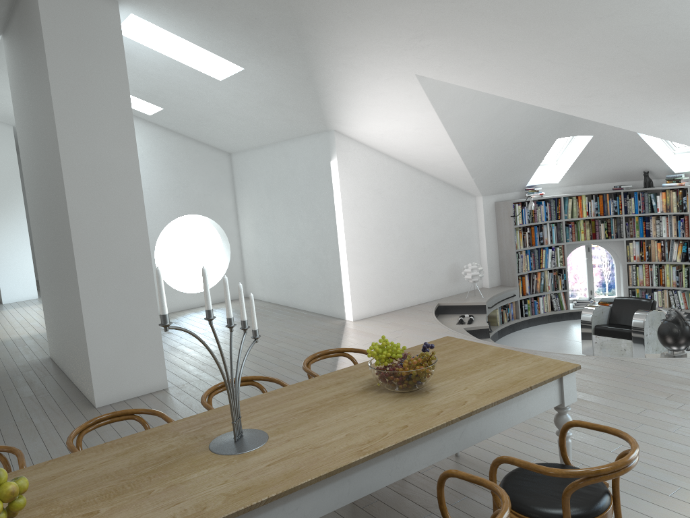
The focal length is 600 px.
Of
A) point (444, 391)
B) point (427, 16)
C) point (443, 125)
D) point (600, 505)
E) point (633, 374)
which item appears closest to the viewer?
point (600, 505)

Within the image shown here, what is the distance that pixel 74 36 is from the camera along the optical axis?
18.1 feet

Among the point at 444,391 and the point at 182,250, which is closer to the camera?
the point at 444,391

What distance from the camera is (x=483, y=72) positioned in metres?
5.36

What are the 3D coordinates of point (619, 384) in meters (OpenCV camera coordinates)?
(2.30, 1.20, 5.00)

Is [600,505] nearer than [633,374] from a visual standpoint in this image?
Yes

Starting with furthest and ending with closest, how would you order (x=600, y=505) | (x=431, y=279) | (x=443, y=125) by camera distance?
(x=431, y=279), (x=443, y=125), (x=600, y=505)

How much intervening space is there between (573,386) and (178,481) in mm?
2097

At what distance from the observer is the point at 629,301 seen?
26.0ft

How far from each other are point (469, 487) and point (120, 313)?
12.3ft

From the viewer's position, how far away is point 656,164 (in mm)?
9092

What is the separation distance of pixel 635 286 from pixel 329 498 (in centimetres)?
857

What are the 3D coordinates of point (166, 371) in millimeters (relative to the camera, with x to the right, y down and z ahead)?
(-1822, 1332, 6083)

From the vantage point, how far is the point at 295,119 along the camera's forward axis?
312 inches

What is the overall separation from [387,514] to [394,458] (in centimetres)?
107

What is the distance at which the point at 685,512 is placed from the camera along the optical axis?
10.3 ft

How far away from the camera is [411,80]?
19.3 feet

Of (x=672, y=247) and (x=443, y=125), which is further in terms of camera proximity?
(x=672, y=247)

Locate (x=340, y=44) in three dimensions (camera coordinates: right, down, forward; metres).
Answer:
(-0.04, -1.81, 5.49)

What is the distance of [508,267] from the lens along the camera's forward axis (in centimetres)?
955

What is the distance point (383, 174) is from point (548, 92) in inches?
131

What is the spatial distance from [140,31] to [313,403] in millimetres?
5220

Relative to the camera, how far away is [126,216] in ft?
19.1
